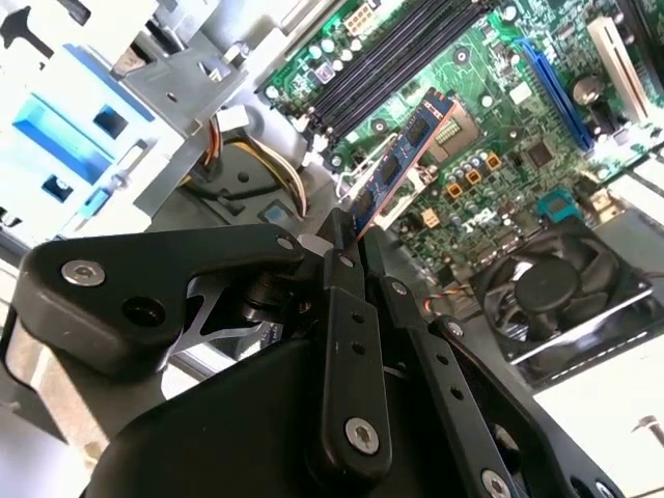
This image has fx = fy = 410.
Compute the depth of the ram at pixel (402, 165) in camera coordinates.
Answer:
Depth: 137 millimeters.
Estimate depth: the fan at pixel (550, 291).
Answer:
The fan at pixel (550, 291) sits about 276 millimeters away.
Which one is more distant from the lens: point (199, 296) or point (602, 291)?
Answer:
Point (602, 291), by depth.
